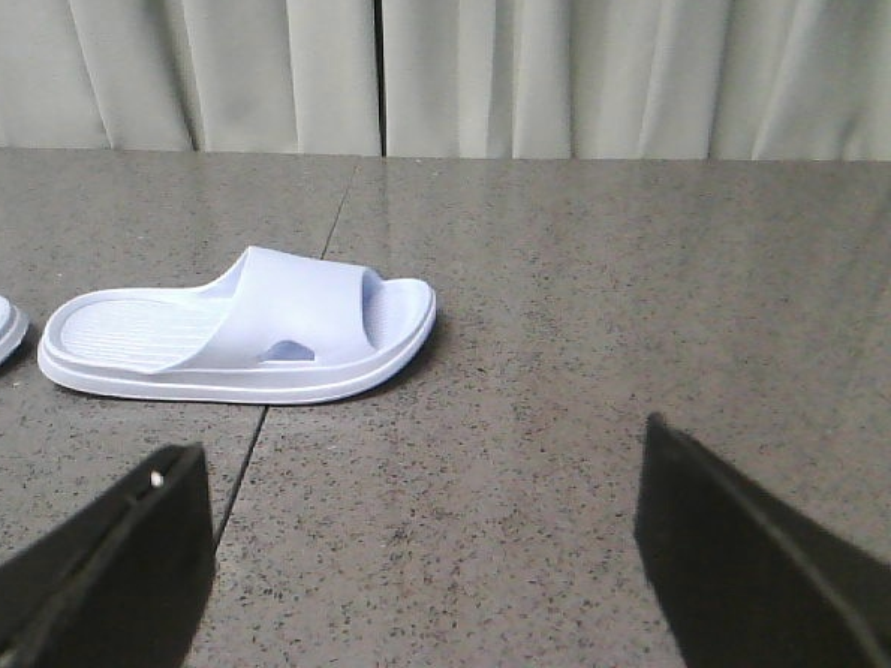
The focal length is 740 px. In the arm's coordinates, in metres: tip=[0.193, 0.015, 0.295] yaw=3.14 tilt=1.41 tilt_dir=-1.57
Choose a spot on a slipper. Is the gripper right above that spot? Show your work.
Slipper: at (286, 330)
Spot straight below the gripper: below the picture
Error right in the picture ≈ -0.080 m
Error up in the picture ≈ 0.268 m
Picture right, in the arm's axes = (cos(yaw), sin(yaw)) = (cos(3.14), sin(3.14)) = (-1.000, 0.002)
Picture up, in the arm's axes = (-sin(yaw), cos(yaw)) = (-0.002, -1.000)
Move = error right × picture right + error up × picture up = -0.080 × (-1.000, 0.002) + 0.268 × (-0.002, -1.000) = (0.079, -0.268) m
Target = tip + move = (0.193, 0.015) + (0.079, -0.268) = (0.272, -0.253) m
Length of the move = √(0.079² + (-0.268)²) = 0.279 m
Lined up (within 0.02 m)? 0.279 ≥ 0.02, so no
